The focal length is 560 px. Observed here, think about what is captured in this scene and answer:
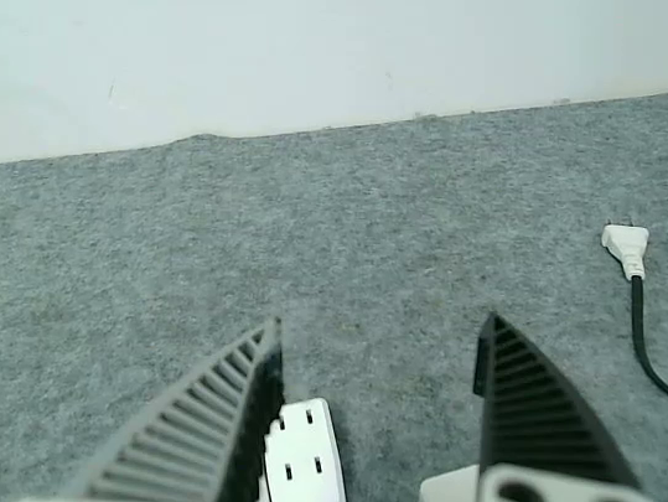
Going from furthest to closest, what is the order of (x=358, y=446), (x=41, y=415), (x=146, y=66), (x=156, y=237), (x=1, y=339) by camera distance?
(x=146, y=66), (x=156, y=237), (x=1, y=339), (x=41, y=415), (x=358, y=446)

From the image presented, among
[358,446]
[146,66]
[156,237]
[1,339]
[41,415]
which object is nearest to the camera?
[358,446]

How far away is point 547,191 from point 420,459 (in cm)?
21.6

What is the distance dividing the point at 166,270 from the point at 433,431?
18.5 cm

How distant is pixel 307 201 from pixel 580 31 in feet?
0.86

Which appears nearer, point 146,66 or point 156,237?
point 156,237

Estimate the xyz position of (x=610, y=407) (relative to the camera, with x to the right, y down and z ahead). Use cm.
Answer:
(12.2, 6.9, 24.7)

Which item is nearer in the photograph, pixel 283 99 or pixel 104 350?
pixel 104 350

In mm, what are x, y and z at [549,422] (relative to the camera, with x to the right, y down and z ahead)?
(36, 29, 94)

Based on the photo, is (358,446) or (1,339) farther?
(1,339)

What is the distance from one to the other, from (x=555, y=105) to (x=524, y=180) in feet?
0.40

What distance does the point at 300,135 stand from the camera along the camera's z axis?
450 mm

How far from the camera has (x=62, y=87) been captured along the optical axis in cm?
41.6

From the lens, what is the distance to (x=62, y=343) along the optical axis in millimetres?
304

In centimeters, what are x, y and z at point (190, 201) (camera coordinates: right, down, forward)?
(-10.1, -3.5, 39.2)

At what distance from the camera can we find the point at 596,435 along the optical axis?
90 millimetres

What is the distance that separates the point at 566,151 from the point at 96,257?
13.25 inches

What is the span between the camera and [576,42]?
44.4 centimetres

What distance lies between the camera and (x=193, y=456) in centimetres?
8.6

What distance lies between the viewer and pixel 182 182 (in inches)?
16.13

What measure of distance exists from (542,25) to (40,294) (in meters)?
0.41

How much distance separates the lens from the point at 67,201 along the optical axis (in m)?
0.41

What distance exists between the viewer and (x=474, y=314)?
0.968ft
